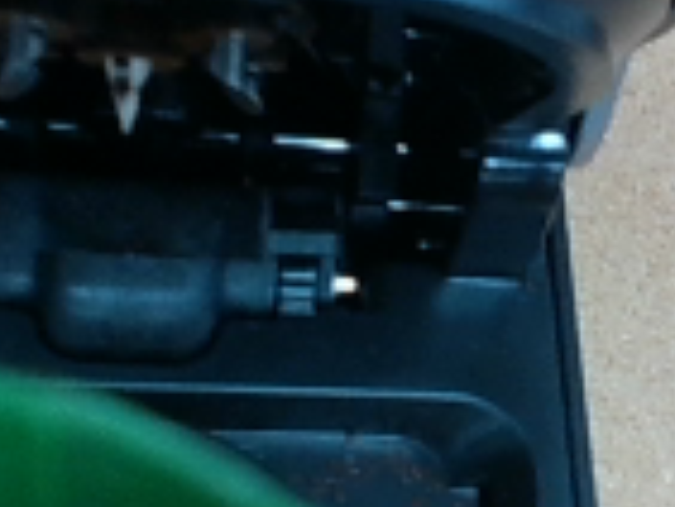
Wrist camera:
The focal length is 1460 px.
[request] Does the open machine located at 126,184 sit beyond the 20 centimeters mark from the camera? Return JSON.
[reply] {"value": false}
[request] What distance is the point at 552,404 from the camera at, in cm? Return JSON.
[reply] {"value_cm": 18.8}
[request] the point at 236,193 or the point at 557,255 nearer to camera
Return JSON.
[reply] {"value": "point at 236,193"}
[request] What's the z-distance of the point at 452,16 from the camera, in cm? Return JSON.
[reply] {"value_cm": 10.9}
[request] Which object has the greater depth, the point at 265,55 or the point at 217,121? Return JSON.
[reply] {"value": "point at 217,121"}
